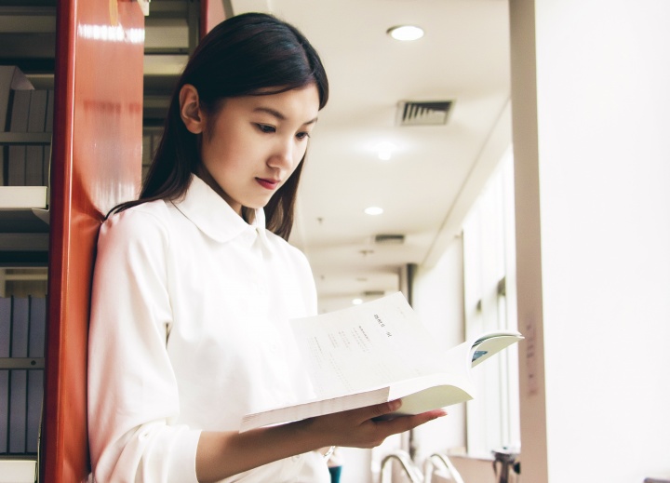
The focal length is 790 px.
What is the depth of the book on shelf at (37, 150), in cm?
106.2
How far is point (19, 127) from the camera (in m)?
1.06
